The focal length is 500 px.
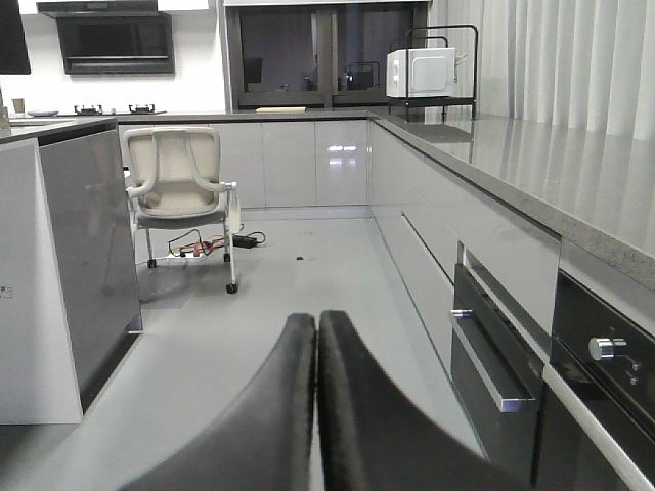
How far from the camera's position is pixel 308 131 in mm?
3879

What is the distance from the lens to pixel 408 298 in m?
2.502

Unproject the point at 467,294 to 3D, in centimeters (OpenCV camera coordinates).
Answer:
(42.9, 20.8, 144.5)

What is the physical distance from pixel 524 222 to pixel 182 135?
1.846m

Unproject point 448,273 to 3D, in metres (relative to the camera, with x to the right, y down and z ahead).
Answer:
(0.431, 0.171, 1.653)

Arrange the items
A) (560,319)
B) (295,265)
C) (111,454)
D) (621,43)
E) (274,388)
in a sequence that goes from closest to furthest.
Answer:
(274,388), (560,319), (111,454), (621,43), (295,265)

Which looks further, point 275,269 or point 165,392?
point 275,269

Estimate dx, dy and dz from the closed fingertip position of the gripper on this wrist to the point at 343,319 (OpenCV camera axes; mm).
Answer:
(6, -8, -9)

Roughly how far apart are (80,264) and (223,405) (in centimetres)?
67.1

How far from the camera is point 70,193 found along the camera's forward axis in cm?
165.6

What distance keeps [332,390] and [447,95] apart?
2.816m

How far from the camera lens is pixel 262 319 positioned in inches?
91.75

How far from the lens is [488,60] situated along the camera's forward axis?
10.085ft

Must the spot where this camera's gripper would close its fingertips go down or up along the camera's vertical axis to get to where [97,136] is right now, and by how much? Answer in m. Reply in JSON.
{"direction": "up", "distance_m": 0.346}

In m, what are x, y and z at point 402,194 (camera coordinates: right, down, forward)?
(0.420, -0.128, 2.458)

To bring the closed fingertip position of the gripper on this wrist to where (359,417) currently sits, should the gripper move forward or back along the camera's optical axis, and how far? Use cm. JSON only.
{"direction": "back", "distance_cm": 4.5}

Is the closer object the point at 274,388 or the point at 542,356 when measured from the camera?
the point at 274,388

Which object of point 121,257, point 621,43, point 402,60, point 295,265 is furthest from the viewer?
point 295,265

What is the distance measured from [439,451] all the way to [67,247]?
174.1 centimetres

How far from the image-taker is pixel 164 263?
3123mm

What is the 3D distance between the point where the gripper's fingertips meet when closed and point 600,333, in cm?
75.2

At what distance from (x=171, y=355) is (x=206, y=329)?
0.777ft

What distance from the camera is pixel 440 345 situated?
184.7 centimetres

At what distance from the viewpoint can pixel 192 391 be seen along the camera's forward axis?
178.5 cm

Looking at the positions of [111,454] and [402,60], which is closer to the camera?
[111,454]

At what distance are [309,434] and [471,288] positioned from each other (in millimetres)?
1397

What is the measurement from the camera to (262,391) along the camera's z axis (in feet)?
0.269
